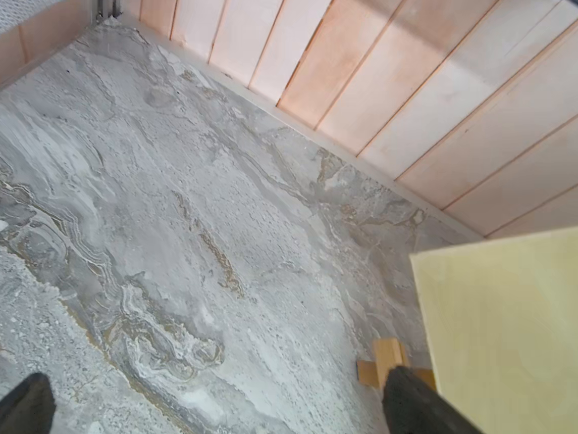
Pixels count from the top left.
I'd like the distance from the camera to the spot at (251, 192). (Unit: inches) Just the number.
15.1
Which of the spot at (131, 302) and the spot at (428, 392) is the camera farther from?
spot at (131, 302)
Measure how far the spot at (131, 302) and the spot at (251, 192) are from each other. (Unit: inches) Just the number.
6.7
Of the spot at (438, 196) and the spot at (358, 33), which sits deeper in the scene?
spot at (438, 196)
